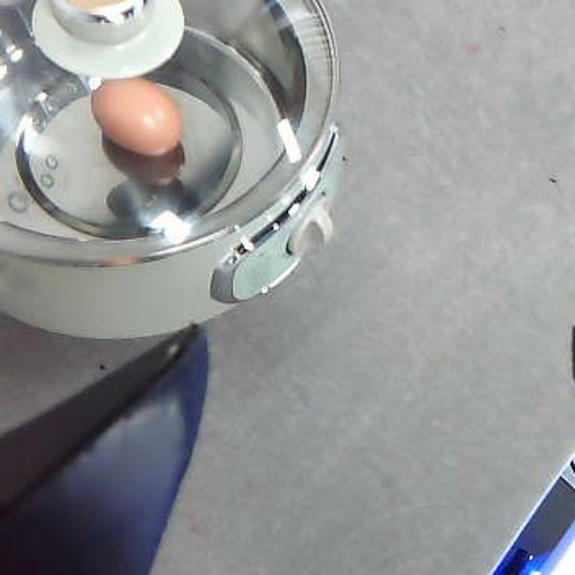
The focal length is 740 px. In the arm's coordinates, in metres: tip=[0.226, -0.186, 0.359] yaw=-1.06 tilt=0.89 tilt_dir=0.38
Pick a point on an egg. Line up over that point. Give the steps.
Egg: pixel (137, 114)
Where the gripper would land: (296, 537)
Error right in the picture ≈ -0.111 m
Error up in the picture ≈ 0.217 m
Picture right, in the arm's axes = (cos(yaw), sin(yaw)) = (cos(-1.06), sin(-1.06)) = (0.489, -0.872)
Picture up, in the arm's axes = (-sin(yaw), cos(yaw)) = (0.872, 0.489)
Move = error right * picture right + error up * picture up = -0.111 * (0.489, -0.872) + 0.217 * (0.872, 0.489) = (0.135, 0.203) m
Goal = tip + move = (0.226, -0.186) + (0.135, 0.203) = (0.361, 0.017) m
Distance to move = sqrt(0.135^2 + 0.203^2) = 0.244 m
Lined up before the move (within 0.02 m)? 0.244 >= 0.02, so no
